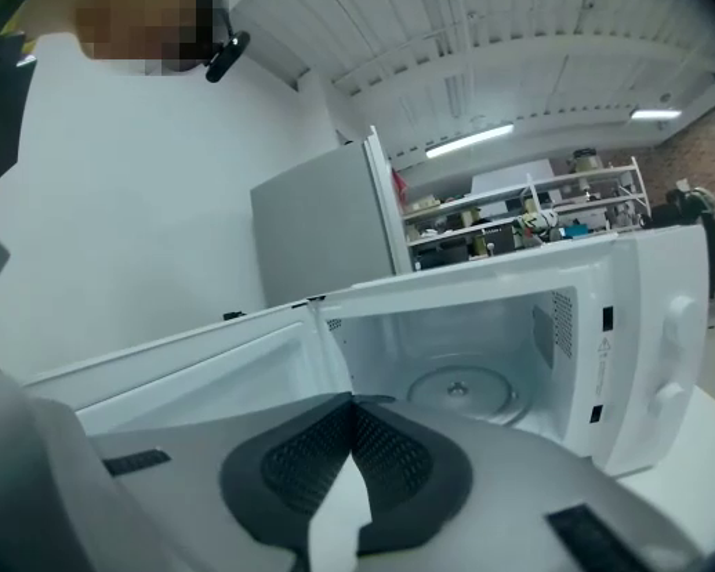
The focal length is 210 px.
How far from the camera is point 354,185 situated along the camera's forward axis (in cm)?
63.2

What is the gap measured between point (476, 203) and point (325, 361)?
334.8cm

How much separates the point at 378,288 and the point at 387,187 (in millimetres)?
471

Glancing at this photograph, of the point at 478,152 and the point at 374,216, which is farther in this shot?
the point at 478,152

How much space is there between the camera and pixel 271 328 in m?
0.20

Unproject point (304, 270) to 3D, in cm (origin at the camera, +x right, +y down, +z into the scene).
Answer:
(-18.6, -5.6, 71.7)

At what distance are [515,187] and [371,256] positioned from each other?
2941 mm

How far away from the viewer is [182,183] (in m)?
0.60

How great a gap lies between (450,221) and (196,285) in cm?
362.4

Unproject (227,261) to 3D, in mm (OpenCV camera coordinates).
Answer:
(-514, -98, 741)

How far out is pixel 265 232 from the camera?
0.76 meters

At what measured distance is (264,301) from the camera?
2.793ft

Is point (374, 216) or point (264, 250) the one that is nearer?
point (374, 216)

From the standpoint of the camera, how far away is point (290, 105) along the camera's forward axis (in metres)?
1.27

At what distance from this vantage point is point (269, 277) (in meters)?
0.77

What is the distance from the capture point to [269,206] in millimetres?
740

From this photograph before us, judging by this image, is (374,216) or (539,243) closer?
(374,216)
